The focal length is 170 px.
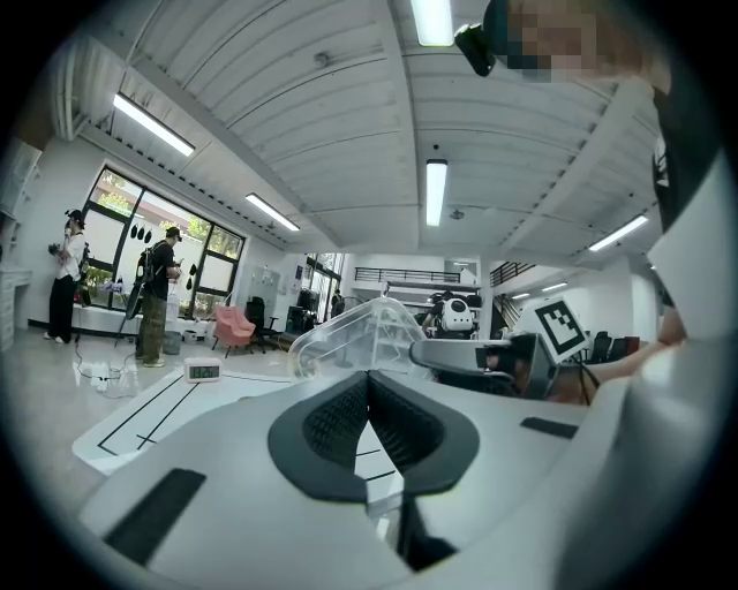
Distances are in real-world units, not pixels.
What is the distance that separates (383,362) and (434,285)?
3294 millimetres

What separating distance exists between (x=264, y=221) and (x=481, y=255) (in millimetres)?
4786

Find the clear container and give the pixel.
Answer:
(358, 328)

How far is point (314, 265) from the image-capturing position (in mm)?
4747

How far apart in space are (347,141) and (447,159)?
1.105 meters

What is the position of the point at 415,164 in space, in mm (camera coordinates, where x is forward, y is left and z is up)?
(1579, -512, 1354)

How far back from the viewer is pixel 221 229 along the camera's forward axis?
9.846 ft

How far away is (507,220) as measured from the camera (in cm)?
230.2

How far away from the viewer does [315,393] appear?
7.6 centimetres

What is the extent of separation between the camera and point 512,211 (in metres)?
2.059

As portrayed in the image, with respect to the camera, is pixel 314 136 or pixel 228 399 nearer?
pixel 228 399

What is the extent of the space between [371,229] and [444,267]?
1.869 metres

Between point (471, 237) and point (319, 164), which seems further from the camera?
point (471, 237)

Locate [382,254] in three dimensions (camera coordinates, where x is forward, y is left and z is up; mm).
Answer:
(3814, -326, 826)

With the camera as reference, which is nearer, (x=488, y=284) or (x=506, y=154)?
(x=506, y=154)

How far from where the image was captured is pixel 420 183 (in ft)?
6.452

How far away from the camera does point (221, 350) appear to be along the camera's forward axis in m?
2.488

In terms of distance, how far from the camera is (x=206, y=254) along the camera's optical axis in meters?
2.773
